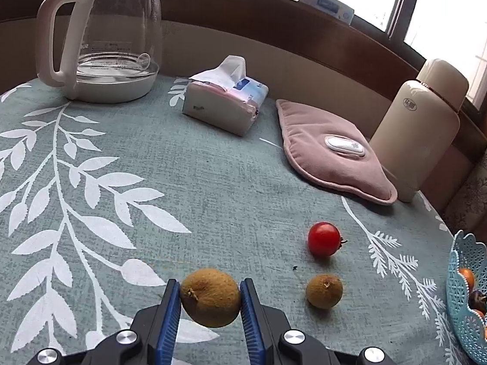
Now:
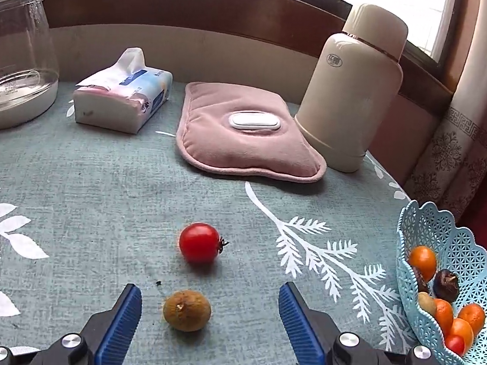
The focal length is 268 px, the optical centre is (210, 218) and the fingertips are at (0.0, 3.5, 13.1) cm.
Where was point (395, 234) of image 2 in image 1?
[441, 258]
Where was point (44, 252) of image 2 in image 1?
[185, 227]
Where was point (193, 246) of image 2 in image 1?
[324, 240]
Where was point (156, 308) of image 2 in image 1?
[295, 289]
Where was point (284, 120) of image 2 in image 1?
[367, 149]
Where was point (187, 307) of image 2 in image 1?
[332, 286]
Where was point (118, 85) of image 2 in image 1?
[232, 88]
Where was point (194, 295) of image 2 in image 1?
[335, 277]
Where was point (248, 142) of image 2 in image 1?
[345, 163]
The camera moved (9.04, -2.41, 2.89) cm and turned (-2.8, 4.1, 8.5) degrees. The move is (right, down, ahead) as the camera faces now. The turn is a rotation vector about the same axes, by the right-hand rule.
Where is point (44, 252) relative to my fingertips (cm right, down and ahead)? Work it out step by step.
Same point in image 1: (185, 227)
Lens distortion: too large to triangulate
Estimated depth ≈ 16.8 cm
Right of the camera ≈ -12.2 cm
Down from the camera ≈ 2.5 cm
From the fingertips = (right, down, depth) − fingertips = (-12.2, 2.5, 16.8) − (0.0, 3.5, 13.1) = (-12.2, -1.0, 3.7) cm
Between the fingers? no
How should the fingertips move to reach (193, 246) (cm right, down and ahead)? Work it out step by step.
Same point in image 1: (324, 240)
Lens distortion: too large to triangulate
Estimated depth ≈ 18.2 cm
Right of the camera = (x − centre x) × depth / focal length = (193 − 210) × 18.2 / 268 = -1.2 cm
Down from the camera = (y − centre y) × depth / focal length = (246 − 218) × 18.2 / 268 = 1.9 cm
From the fingertips = (right, down, depth) − fingertips = (-1.2, 1.9, 18.2) − (0.0, 3.5, 13.1) = (-1.2, -1.6, 5.1) cm
Between the fingers? no
